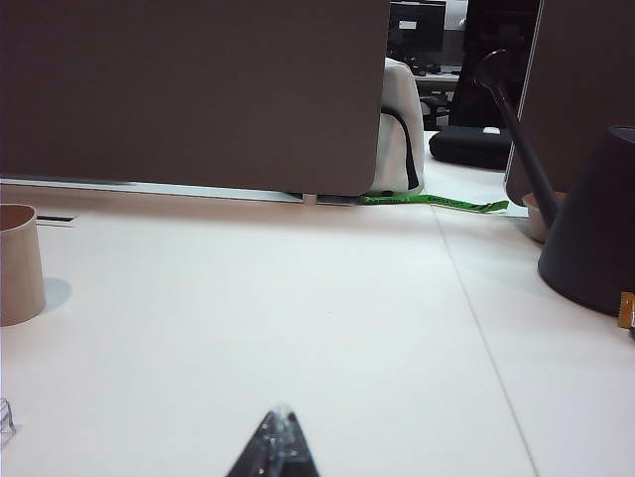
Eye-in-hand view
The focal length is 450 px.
Input: In this picture, the cup seen at x=23, y=300 is left of the gripper or right? Answer in a sentence.
Output: To line up with the cup seen at x=23, y=300, the gripper must shift left.
Input: How far away along the pointing direction is the cup seen at x=23, y=300 from the gripper fingertips? Answer in a sentence.
Output: Measured along the approach axis, the fingertips are short of the cup seen at x=23, y=300 by 9.8 inches.
